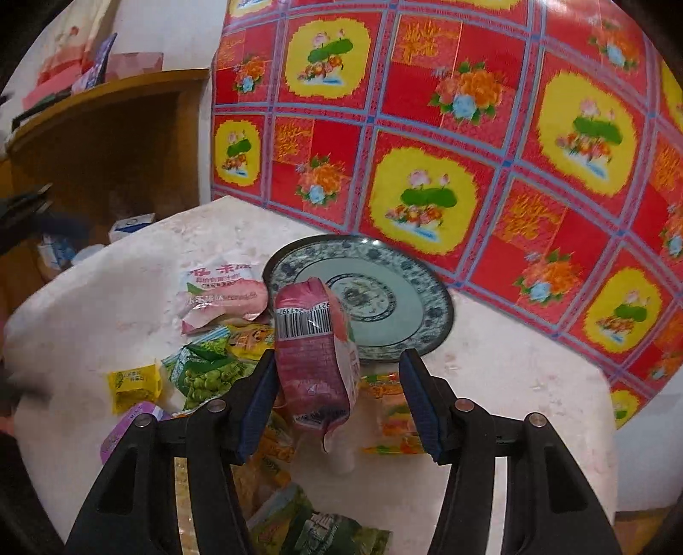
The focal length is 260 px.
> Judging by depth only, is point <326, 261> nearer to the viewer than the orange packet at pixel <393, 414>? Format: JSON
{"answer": false}
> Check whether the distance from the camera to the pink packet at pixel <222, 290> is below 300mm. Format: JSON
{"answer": true}
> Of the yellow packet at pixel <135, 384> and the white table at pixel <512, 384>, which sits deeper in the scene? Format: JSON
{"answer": "white table"}
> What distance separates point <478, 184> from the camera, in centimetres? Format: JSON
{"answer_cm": 22}
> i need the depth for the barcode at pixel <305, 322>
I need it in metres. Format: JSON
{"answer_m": 0.10}
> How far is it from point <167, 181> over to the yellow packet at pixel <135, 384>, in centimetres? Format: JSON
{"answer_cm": 47}
